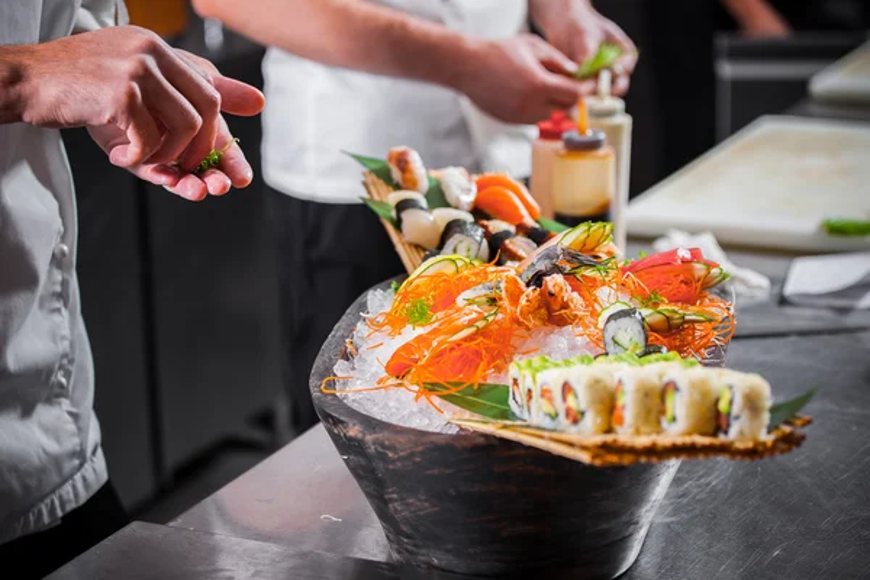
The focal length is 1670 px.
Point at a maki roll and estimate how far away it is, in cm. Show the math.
Location: (743, 406)
Edge pixels: (737, 371), (747, 440)
Apparent span = sqrt((747 - 737)^2 + (440 - 371)^2) = 70 px
True span: about 4.2 cm
Distance from the camera = focal length * true span / apparent span = 1670 * 4.2 / 70 = 100.2 cm
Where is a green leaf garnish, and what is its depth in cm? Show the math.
Location: (480, 399)
Edge pixels: (427, 387), (509, 406)
Apparent span = sqrt((509 - 427)^2 + (406 - 387)^2) = 84 px
True span: about 5.8 cm
Distance from the camera = focal length * true span / apparent span = 1670 * 5.8 / 84 = 115.3 cm
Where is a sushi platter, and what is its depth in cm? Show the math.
Location: (566, 296)
Edge pixels: (370, 205), (801, 440)
Apparent span = sqrt((801 - 370)^2 + (440 - 205)^2) = 491 px
True span: about 36.0 cm
Distance from the camera = focal length * true span / apparent span = 1670 * 36.0 / 491 = 122.4 cm
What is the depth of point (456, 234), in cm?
144.7
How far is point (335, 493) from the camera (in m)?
1.356
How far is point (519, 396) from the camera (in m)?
1.099
